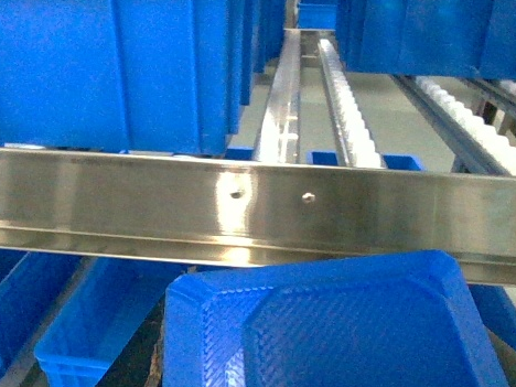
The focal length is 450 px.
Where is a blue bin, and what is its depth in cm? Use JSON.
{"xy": [354, 348], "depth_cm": 6.2}
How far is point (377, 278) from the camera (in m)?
0.066
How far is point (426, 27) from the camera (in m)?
0.737
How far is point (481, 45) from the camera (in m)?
0.737
